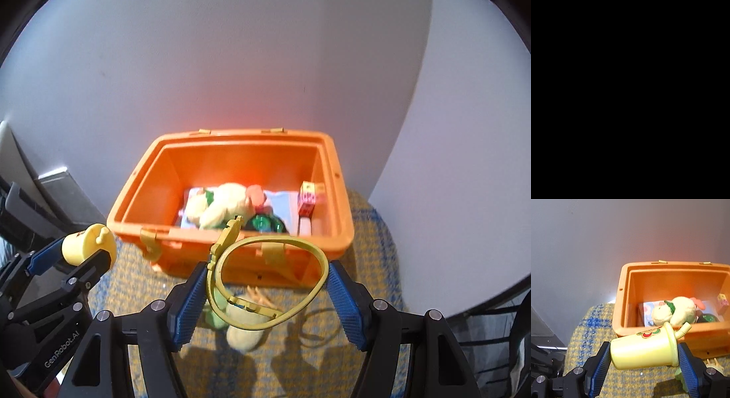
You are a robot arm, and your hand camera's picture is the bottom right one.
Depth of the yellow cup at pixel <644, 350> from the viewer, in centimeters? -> 10.5
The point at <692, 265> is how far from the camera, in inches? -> 12.0
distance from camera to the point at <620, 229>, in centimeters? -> 30.8
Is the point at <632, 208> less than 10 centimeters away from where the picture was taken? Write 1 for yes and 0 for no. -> 0
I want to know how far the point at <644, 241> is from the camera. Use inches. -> 13.1
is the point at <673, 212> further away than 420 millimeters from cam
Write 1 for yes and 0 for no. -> 0
